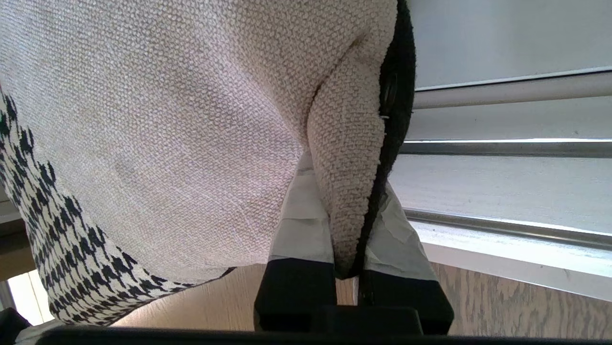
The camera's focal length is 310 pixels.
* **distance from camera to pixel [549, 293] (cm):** 21
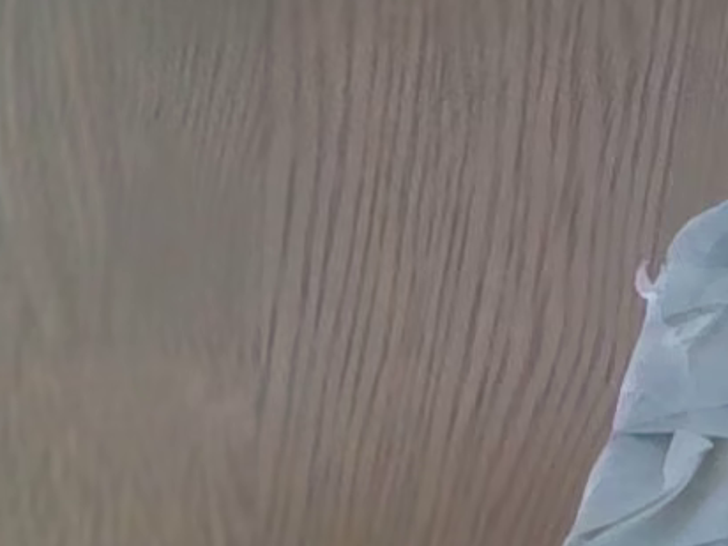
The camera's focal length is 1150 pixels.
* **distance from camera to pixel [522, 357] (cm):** 39
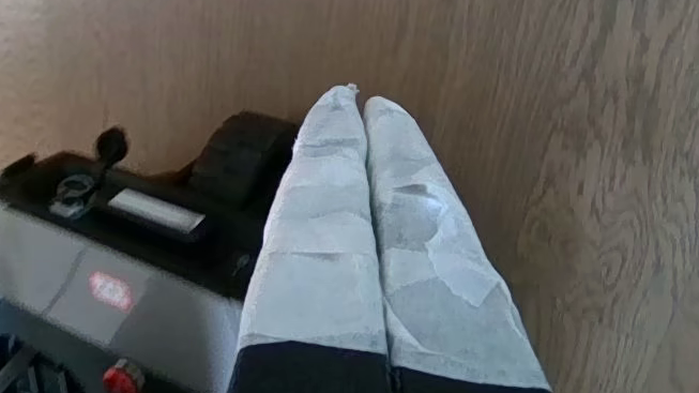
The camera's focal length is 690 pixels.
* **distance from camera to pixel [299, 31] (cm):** 58
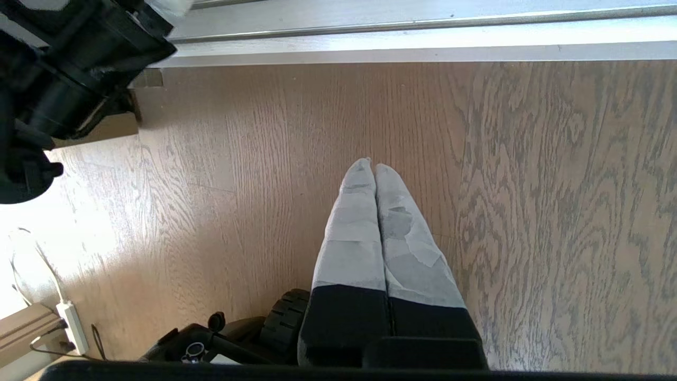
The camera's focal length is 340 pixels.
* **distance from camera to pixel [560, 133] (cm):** 36
